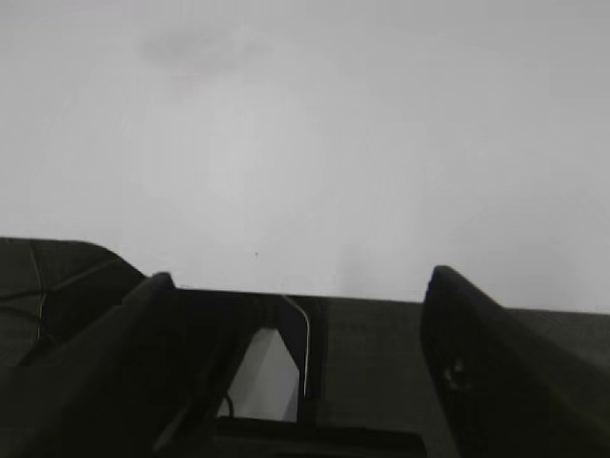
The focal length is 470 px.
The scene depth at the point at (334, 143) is 0.26 m.
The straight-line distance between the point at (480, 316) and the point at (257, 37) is 0.21 m.
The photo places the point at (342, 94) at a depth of 0.26 m.
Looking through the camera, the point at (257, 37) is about 0.26 m away.
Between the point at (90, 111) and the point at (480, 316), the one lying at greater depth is the point at (90, 111).
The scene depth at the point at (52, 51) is 0.27 m.
